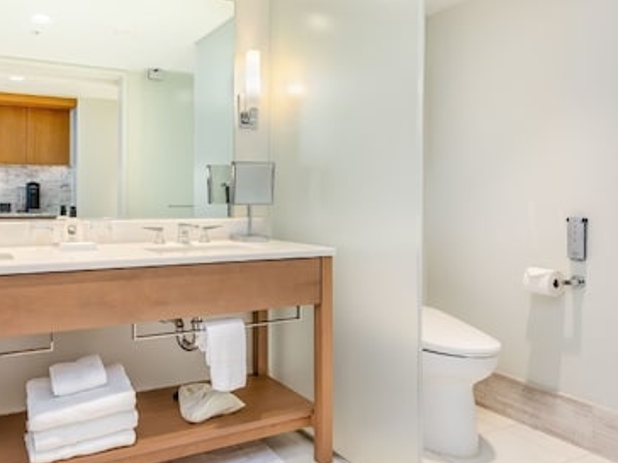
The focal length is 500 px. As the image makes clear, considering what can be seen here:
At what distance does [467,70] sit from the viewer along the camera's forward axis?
2827mm

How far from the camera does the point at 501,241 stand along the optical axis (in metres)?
2.72

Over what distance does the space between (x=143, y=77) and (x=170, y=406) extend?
4.77 feet

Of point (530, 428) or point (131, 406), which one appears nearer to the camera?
point (131, 406)

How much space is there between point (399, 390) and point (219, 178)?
1191 mm

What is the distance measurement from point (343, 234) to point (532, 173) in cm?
105

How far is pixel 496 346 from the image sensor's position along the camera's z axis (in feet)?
7.16

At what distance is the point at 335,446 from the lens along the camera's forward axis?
2.20 m

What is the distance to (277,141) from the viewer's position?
2.49 m

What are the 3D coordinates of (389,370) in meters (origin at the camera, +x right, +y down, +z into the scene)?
(0.28, 0.51, 1.95)

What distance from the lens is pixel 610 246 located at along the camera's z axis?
2320 millimetres

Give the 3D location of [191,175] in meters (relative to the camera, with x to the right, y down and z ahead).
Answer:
(-0.58, -0.27, 2.33)

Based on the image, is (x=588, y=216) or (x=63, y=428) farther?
(x=588, y=216)

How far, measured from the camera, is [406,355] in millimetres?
1881

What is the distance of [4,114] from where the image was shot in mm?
1829

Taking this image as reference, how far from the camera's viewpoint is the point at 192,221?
7.64ft

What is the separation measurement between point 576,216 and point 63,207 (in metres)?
2.24

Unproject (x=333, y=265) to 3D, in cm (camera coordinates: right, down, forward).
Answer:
(9, 14, 212)

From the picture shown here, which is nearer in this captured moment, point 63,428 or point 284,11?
point 63,428

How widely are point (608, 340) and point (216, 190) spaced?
1781mm

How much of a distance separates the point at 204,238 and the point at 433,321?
111 cm
